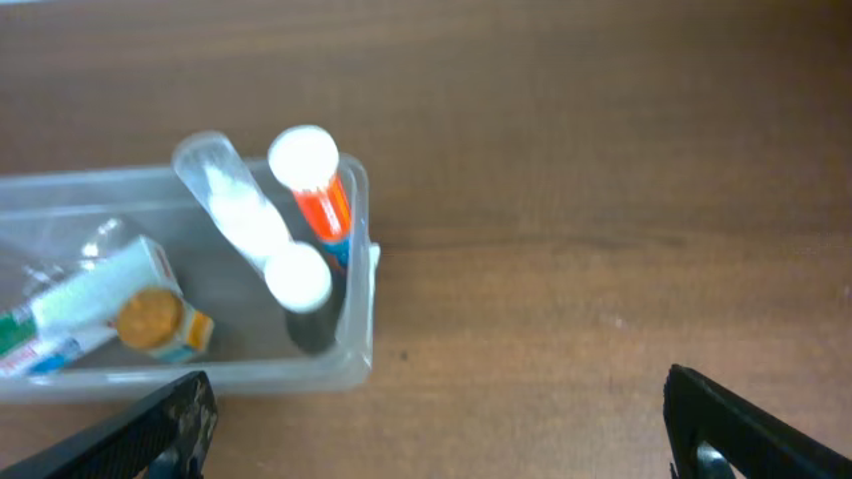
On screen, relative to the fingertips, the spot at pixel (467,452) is lower.
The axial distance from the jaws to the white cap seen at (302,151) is 14.6 centimeters.
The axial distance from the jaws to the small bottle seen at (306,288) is 11.0 centimeters.
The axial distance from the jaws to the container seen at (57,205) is 20.3 centimeters.
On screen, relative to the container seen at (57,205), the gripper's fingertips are lower.
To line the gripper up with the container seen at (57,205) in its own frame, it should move 25.2 centimeters left and 3.1 centimeters down.
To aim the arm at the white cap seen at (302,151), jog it 6.2 centimeters left and 2.0 centimeters up.
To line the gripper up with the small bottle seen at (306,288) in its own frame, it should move 5.7 centimeters left and 3.9 centimeters down.
